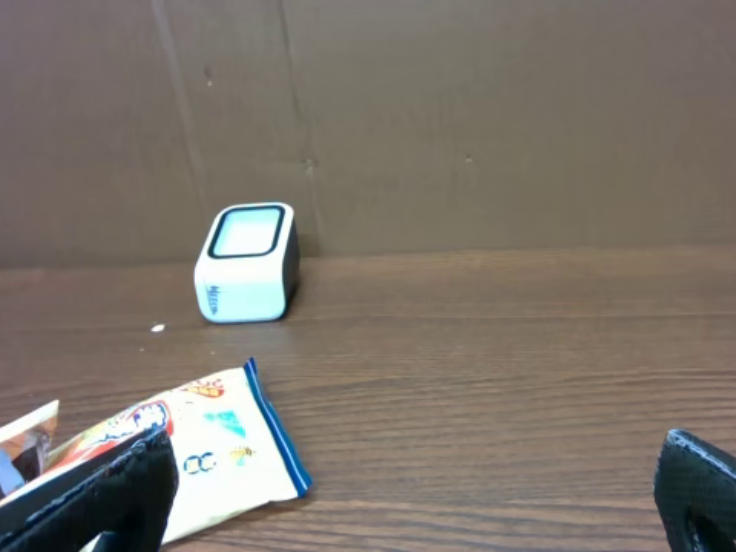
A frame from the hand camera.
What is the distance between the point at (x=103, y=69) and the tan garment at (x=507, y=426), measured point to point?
Not found
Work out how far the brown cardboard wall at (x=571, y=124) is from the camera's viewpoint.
Approximately 54.9 centimetres
